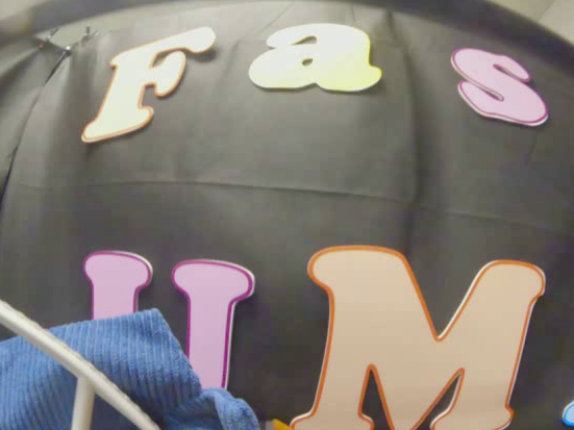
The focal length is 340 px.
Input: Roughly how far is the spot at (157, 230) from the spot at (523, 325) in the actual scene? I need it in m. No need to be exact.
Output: 0.57
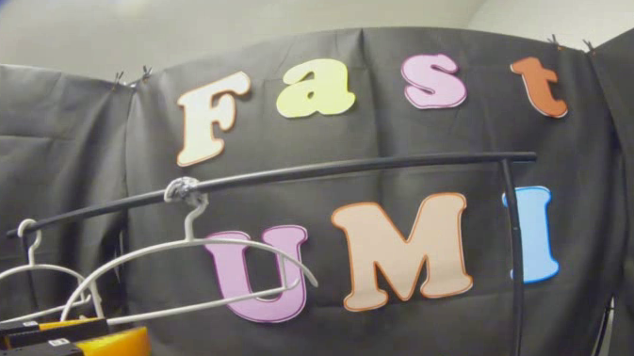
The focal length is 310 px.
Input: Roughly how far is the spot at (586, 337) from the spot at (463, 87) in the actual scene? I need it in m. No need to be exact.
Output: 1.08
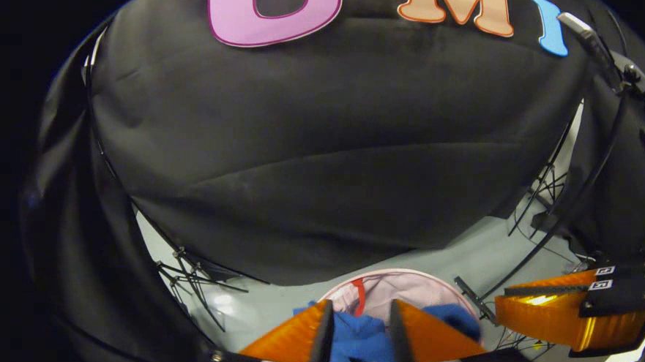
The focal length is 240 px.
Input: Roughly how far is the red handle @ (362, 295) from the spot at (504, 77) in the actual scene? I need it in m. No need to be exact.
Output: 0.67
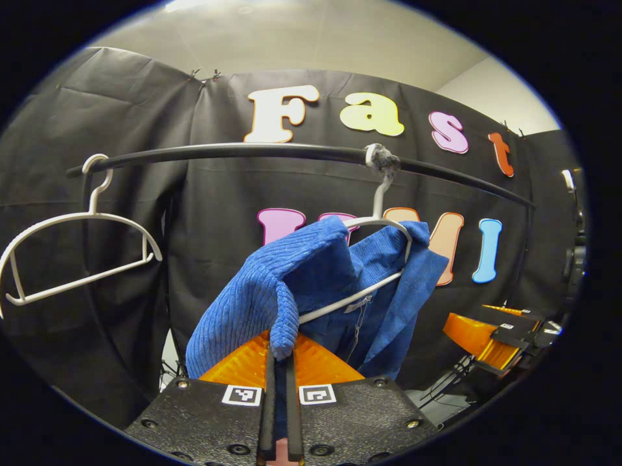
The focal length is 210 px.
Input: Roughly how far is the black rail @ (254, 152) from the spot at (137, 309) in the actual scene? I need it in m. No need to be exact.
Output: 0.64
